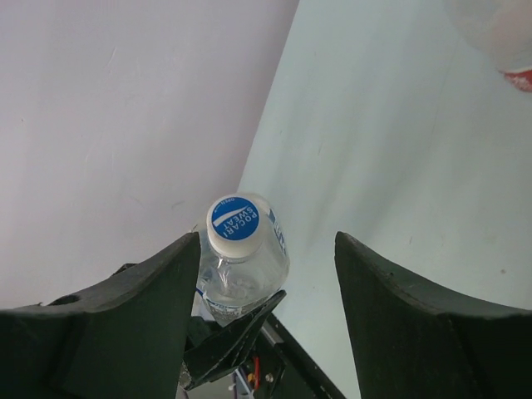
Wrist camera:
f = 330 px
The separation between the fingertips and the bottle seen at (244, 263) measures five centimetres.
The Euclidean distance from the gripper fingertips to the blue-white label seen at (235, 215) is three centimetres.
